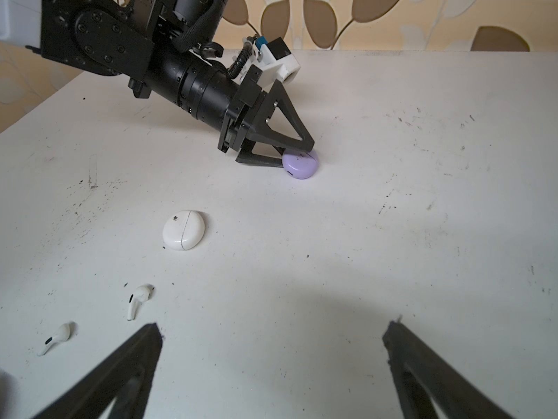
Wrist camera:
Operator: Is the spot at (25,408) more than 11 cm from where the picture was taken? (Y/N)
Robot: Y.
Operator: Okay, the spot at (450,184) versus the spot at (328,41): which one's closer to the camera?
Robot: spot at (450,184)
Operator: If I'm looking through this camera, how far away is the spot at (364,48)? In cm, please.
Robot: 52.6
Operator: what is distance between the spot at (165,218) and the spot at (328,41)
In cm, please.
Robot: 50.9
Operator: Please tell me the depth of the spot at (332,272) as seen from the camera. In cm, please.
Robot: 25.1
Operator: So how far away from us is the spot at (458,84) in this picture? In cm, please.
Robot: 40.1
